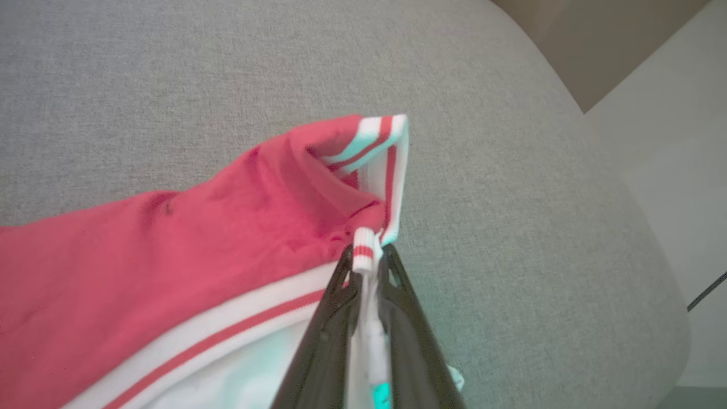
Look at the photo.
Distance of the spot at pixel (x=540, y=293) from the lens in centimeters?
17.9 cm
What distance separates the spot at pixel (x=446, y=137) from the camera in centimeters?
21.2 cm
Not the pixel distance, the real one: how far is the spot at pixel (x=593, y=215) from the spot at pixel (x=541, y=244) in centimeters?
6.3 cm
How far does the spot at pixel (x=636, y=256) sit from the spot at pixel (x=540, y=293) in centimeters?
10.2 cm
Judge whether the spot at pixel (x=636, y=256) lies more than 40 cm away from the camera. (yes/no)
no
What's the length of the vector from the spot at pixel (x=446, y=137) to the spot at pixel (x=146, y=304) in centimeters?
20.8 cm
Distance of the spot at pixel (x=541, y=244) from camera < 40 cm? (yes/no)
yes
